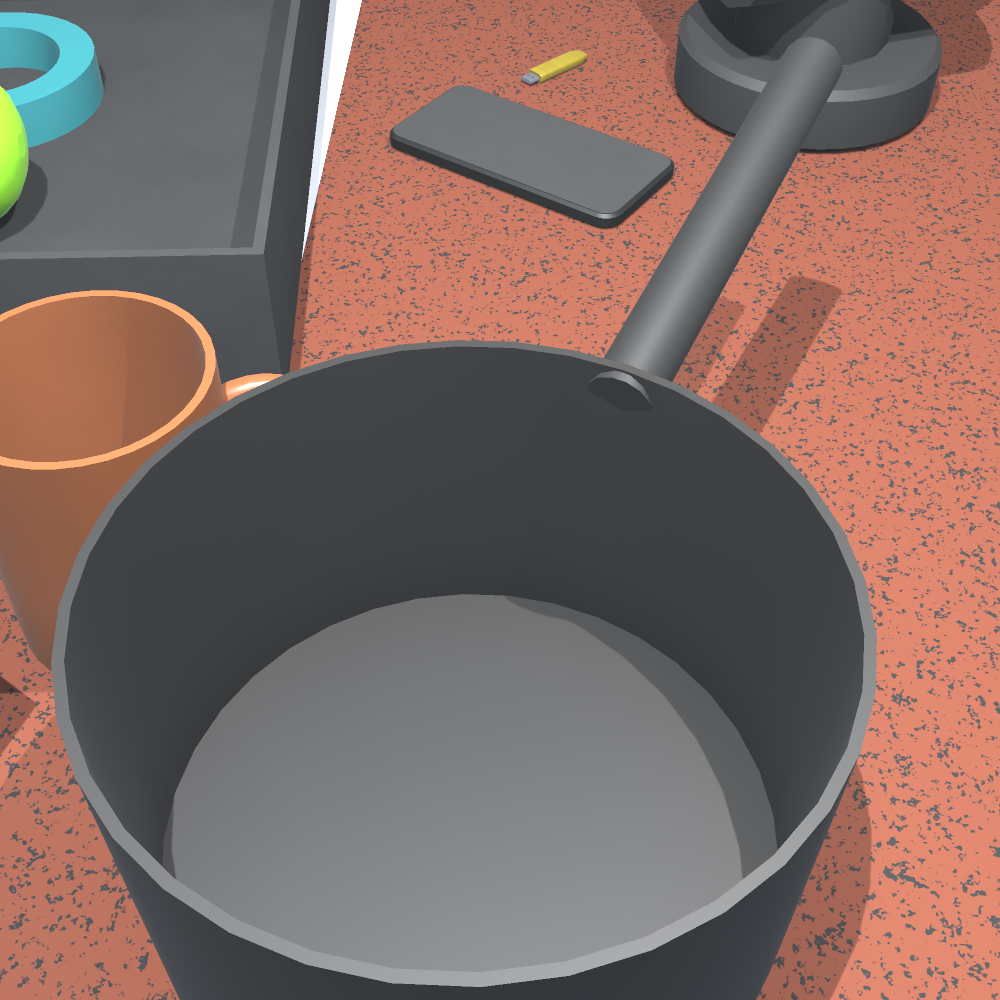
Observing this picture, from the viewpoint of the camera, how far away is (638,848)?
1.307 ft

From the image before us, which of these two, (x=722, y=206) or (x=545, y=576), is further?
(x=545, y=576)

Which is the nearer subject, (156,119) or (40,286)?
(40,286)

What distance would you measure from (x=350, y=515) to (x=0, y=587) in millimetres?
143

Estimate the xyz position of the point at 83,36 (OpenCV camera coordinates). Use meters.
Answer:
(-0.228, -0.254, 0.716)

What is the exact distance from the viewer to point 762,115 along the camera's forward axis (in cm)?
44.5

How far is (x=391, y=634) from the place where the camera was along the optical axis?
1.496 ft

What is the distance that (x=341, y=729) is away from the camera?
0.428 m

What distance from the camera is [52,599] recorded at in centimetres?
41.2

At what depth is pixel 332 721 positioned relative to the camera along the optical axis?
43.0 centimetres

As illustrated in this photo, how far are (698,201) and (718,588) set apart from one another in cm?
12.8

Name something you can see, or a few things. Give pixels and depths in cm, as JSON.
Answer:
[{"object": "phone", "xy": [534, 155], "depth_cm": 66.9}]

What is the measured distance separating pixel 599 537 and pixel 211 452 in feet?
0.437

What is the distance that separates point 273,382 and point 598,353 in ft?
0.728

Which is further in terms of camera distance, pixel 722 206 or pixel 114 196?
pixel 114 196

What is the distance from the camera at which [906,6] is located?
730 mm

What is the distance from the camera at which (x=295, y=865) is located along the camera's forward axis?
15.51 inches

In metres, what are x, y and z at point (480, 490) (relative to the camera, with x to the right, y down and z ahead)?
(-0.006, -0.003, 0.433)
